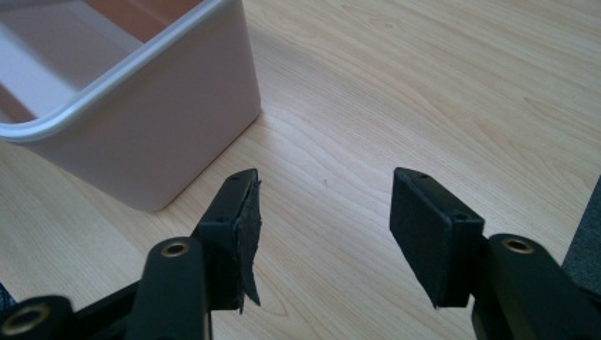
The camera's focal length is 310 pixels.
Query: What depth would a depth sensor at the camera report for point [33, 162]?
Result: 28.3 cm.
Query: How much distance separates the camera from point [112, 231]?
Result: 25.3 cm.
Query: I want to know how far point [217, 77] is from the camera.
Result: 21.1 cm.
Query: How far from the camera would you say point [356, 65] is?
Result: 32.0 cm.
